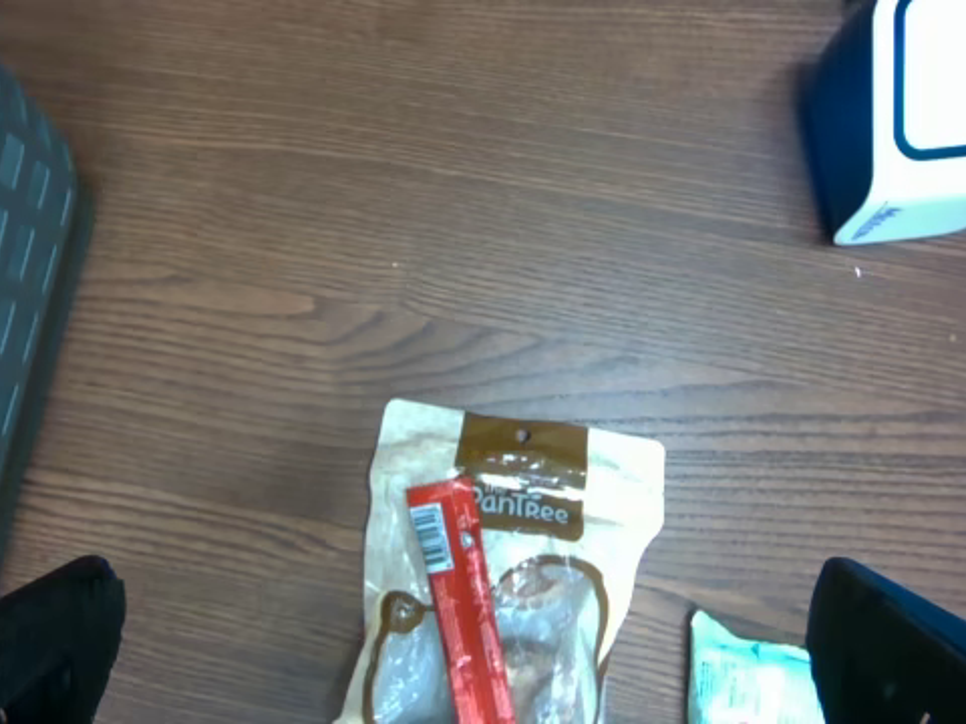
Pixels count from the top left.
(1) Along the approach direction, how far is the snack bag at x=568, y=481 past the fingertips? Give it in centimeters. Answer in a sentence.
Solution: Depth-wise, along the approach, the snack bag at x=568, y=481 lies in front of the fingers by 20.9 cm.
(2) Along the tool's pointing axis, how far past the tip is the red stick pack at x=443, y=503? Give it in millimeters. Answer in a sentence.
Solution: The along-axis distance from the fingertips to the red stick pack at x=443, y=503 works out to 191 mm.
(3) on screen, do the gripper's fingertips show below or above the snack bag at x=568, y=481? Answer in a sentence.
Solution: The gripper's fingertips appear below the snack bag at x=568, y=481 in the image.
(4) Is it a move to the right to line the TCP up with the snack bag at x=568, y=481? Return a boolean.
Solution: True
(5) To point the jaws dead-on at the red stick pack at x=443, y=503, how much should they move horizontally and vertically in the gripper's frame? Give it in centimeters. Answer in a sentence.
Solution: To center the red stick pack at x=443, y=503 on the tool axis, the gripper moves 0.7 cm to the left and 13.3 cm down.
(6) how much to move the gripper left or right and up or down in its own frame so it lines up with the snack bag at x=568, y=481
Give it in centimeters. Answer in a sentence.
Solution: To line the gripper up with the snack bag at x=568, y=481 in its own frame, it should move 5.8 cm to the right and 13.3 cm down.
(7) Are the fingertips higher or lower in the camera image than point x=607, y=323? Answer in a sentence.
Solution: In the camera image, the fingertips appear lower than point x=607, y=323.
